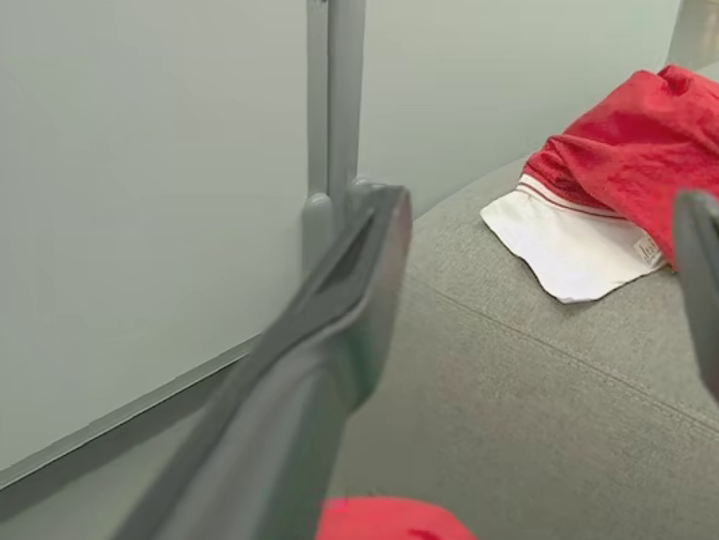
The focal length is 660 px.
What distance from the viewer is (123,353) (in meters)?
0.728

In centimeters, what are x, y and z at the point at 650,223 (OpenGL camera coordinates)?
(20.6, 3.1, -44.1)

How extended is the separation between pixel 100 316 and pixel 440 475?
363 mm

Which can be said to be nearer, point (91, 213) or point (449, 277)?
point (449, 277)

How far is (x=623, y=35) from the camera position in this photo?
118.6 centimetres

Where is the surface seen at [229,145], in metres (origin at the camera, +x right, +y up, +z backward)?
(-0.126, 0.127, -0.699)

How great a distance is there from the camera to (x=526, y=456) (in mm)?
441

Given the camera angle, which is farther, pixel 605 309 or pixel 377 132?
pixel 377 132

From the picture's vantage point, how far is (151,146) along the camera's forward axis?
0.643 metres

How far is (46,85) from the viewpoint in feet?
1.832

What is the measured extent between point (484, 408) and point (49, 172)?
39.8 centimetres

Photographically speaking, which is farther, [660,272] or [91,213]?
[91,213]

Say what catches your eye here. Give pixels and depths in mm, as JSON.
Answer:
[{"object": "small label", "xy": [649, 249], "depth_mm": 464}]

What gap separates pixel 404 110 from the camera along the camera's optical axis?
2.788ft

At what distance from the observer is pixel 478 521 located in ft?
1.612

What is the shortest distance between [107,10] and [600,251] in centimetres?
43.5

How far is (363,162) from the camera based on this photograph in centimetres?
84.5

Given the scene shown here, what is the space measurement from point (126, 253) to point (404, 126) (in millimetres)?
368
